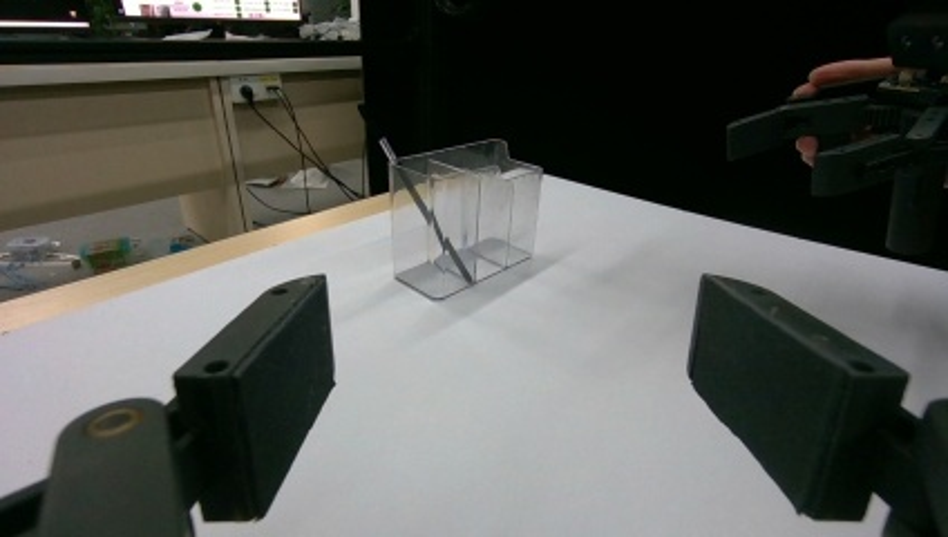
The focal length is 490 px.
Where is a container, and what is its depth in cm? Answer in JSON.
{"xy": [466, 220], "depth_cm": 37.4}
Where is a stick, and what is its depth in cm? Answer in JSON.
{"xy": [425, 211], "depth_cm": 36.1}
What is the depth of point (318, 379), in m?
0.087
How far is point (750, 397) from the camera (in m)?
0.085
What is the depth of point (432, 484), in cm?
23.6
